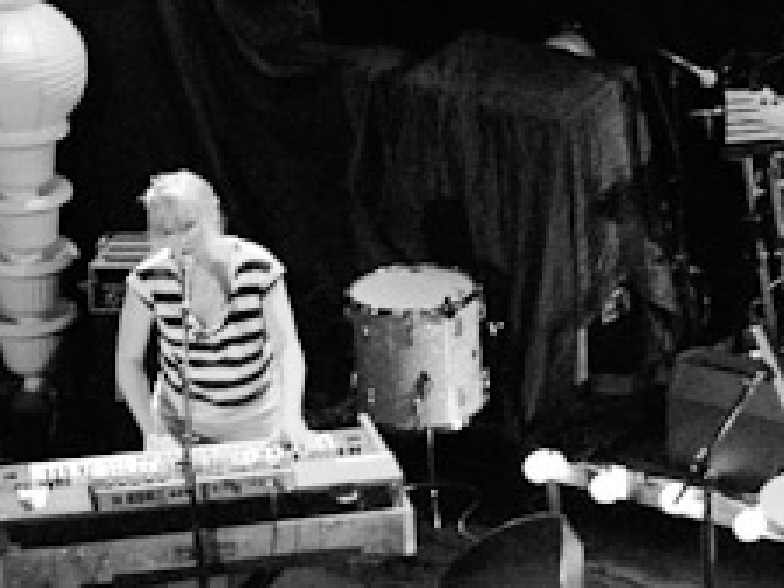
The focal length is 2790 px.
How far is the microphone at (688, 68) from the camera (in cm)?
961.7
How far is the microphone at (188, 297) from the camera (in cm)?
810.2
